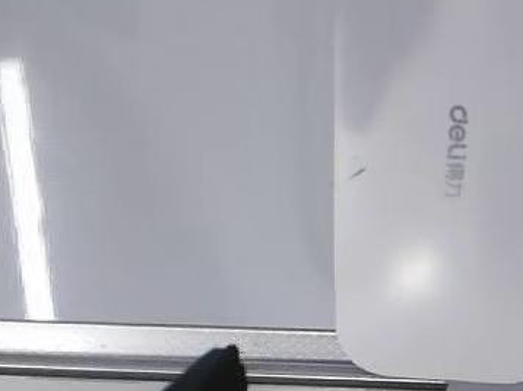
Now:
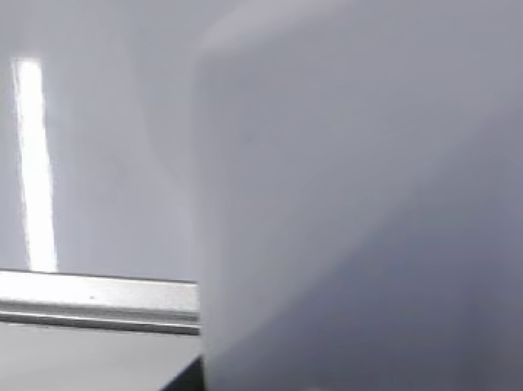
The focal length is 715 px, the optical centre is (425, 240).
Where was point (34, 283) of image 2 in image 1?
[33, 332]
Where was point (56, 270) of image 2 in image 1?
[55, 316]
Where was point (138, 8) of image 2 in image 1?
[131, 37]
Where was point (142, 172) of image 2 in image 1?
[143, 211]
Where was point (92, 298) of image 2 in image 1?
[96, 345]
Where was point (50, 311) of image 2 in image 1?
[52, 361]
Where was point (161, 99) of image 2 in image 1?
[160, 134]
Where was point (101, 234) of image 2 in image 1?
[102, 276]
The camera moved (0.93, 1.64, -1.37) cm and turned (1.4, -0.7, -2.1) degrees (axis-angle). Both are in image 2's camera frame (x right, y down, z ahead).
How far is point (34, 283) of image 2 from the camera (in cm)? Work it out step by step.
Match in image 1: (33, 332)
Lens distortion: small
With the camera's turn undone = (33, 332) rotated by (-1.4, 0.7, 2.1) degrees = (40, 335)
Parallax in y = 335 - 283 = 52 px
Pixels from centre = 335 - 240 = 95 px
Depth = (focal length * move down - pixels from centre * move ahead) / parallax = (715 * 1.64 - 95 * (-1.37)) / 52 = (1172.6 - (-130.15)) / 52 = 1302.75 / 52 = 25.1 cm
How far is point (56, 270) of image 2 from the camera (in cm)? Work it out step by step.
Match in image 1: (55, 316)
Lens distortion: small
With the camera's turn undone = (55, 316) rotated by (-1.4, 0.7, 2.1) degrees = (62, 320)
Parallax in y = 320 - 270 = 50 px
Pixels from centre = 320 - 240 = 80 px
Depth = (focal length * move down - pixels from centre * move ahead) / parallax = (715 * 1.64 - 80 * (-1.37)) / 50 = (1172.6 - (-109.6)) / 50 = 1282.2 / 50 = 25.6 cm
